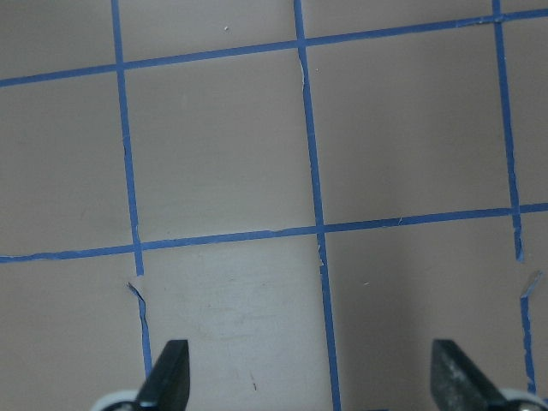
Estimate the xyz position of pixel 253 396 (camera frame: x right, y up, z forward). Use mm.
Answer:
(-29, -244, 513)

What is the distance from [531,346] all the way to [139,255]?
50.6cm

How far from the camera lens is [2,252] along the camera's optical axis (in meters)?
0.53

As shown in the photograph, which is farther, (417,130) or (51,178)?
(51,178)

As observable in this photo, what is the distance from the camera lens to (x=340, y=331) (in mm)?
504

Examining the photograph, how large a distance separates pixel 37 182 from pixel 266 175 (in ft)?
1.01

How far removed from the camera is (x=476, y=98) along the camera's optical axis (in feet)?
1.61

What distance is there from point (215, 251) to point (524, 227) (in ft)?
1.27

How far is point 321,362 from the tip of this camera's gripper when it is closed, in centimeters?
37.7

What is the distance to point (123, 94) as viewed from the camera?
20.51 inches

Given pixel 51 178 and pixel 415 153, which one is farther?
pixel 51 178

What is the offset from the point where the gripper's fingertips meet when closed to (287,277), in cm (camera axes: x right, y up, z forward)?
(0.2, -3.3, 34.8)

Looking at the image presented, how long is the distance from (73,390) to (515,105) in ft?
2.22

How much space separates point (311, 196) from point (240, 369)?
24.2 cm

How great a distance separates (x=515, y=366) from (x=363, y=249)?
235mm

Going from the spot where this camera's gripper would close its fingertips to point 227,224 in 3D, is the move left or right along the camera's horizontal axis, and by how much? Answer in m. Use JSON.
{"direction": "left", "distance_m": 0.076}

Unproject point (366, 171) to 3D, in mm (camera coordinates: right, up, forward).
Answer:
(114, 45, 500)

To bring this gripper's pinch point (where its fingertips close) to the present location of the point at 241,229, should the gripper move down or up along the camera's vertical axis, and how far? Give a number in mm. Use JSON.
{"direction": "up", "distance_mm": 28}

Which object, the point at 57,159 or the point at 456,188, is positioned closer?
the point at 456,188

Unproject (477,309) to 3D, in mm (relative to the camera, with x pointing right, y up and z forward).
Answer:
(249, -127, 492)

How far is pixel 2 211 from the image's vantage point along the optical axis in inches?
21.01

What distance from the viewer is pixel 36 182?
1.739 ft

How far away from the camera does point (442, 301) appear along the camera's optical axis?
0.49 meters

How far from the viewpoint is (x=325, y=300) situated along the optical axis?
505 mm

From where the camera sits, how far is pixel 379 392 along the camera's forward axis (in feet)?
1.65
